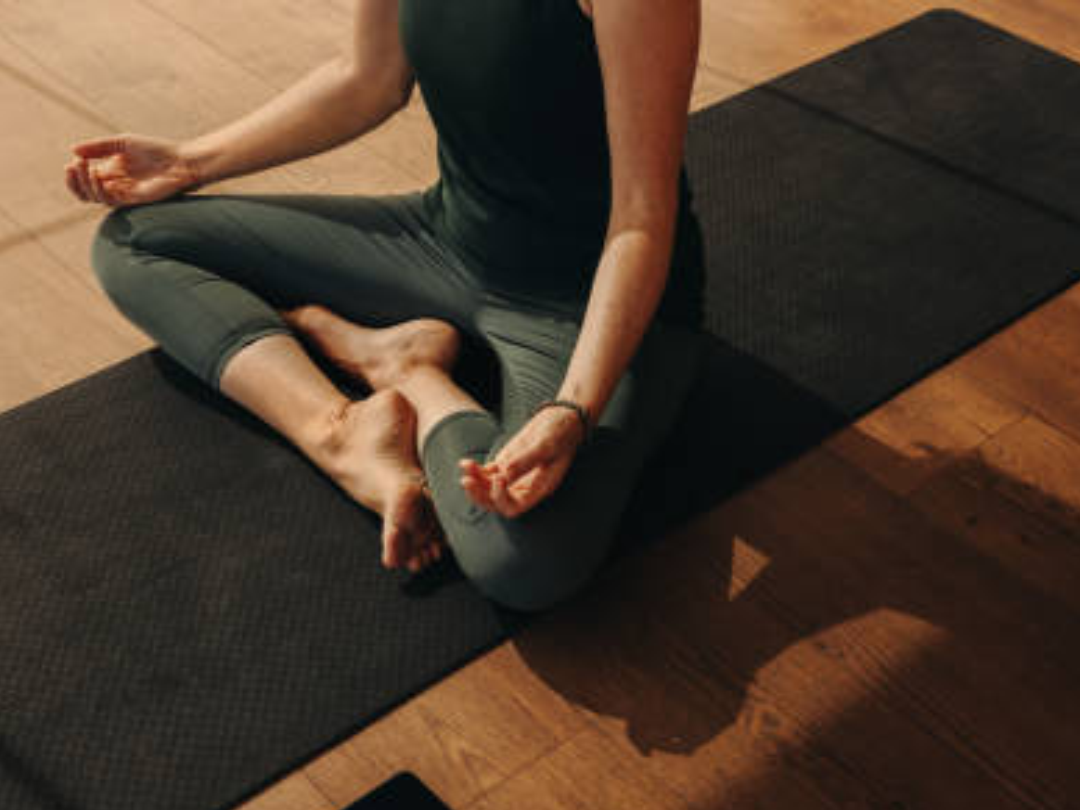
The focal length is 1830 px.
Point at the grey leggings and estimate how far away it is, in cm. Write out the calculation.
Location: (382, 285)
Edge pixels: (132, 207), (633, 485)
Size in pixels = sqrt((633 - 132)^2 + (485 - 207)^2) = 573 px
Real size ≈ 47.0 cm
Depth = focal length * real size / size in pixels = 1830 * 47.0 / 573 = 150.1 cm
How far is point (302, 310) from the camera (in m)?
1.550
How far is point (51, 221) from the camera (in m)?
1.756
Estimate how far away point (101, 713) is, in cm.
134.1
